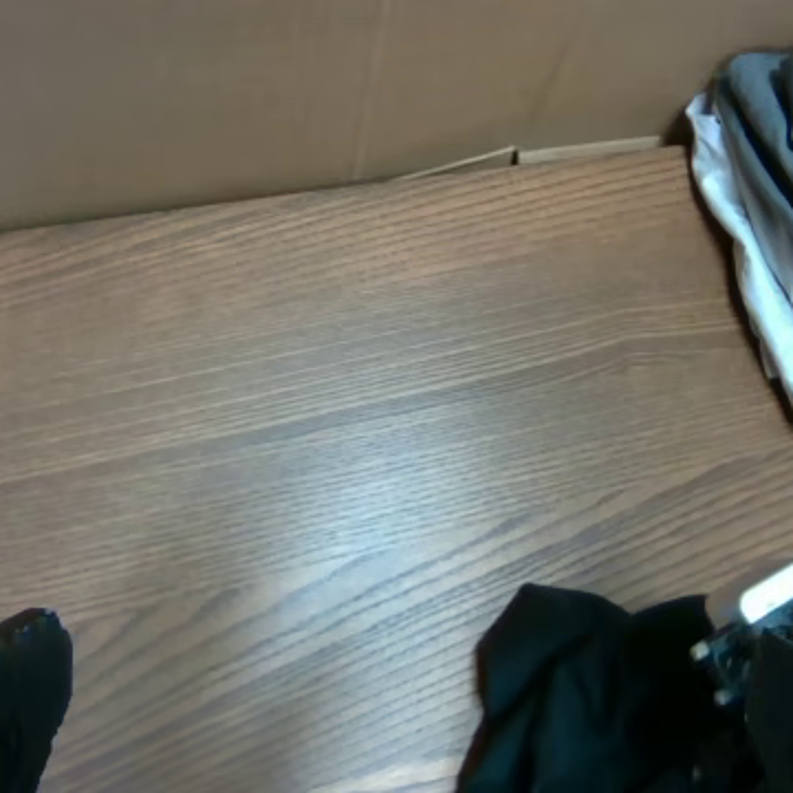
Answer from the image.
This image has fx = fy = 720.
Query: Euclidean distance, fingertips → the dark cloth at pixel column 595, row 690 (inches)?
Result: The dark cloth at pixel column 595, row 690 is 14.2 inches away.
